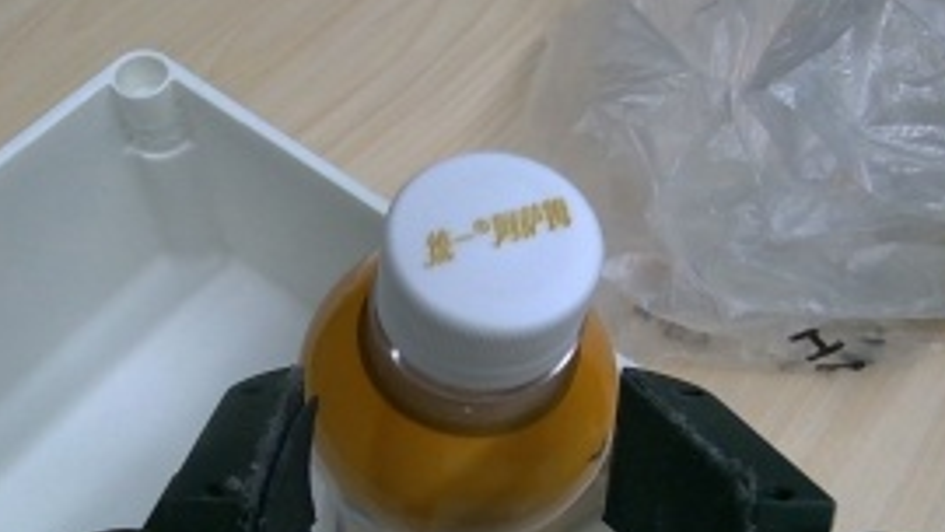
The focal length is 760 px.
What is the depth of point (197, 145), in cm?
24.4
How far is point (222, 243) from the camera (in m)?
0.285
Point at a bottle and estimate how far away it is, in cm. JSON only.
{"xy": [460, 365], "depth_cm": 10.1}
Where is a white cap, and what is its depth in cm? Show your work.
Location: (491, 253)
Edges: (451, 382), (520, 158)
Span in the image = √((520 − 451)² + (382 − 158)²) = 234 px
Actual span ≈ 3.1 cm
Distance from the camera = focal length × actual span / span in the image = 760 × 3.1 / 234 = 10.1 cm
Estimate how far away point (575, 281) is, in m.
0.096
